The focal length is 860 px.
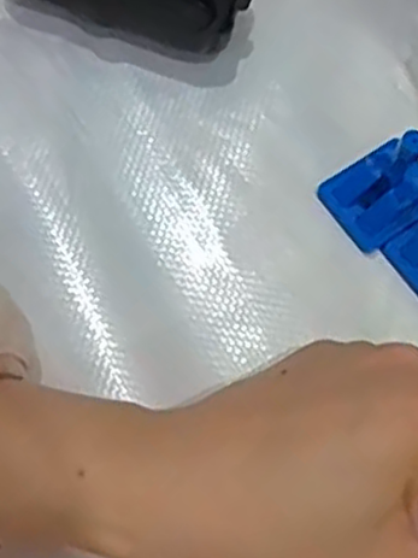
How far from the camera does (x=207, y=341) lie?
327mm

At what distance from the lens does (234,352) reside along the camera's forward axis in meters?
0.33

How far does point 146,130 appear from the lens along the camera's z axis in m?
0.35

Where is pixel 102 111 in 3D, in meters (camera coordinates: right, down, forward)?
(-0.045, -0.071, 0.357)

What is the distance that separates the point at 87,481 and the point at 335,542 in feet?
0.23

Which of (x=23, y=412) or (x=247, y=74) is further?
(x=247, y=74)

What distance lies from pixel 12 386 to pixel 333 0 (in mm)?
232

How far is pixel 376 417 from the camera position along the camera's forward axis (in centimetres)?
25.3

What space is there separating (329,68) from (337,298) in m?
0.11

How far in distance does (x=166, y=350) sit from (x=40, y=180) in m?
0.09

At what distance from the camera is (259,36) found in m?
0.38

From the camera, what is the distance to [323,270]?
0.34 m

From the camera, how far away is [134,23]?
0.38 m

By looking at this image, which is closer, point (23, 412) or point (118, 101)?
point (23, 412)

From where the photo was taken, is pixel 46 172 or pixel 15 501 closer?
pixel 15 501

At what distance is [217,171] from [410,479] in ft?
0.51

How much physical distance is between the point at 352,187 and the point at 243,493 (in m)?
0.15

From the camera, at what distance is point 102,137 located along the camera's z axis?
35.2 centimetres

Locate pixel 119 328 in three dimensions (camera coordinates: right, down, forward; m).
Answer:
(-0.033, 0.018, 0.325)

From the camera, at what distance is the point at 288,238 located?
0.35 meters

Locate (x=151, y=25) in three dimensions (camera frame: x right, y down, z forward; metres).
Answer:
(-0.026, -0.115, 0.377)
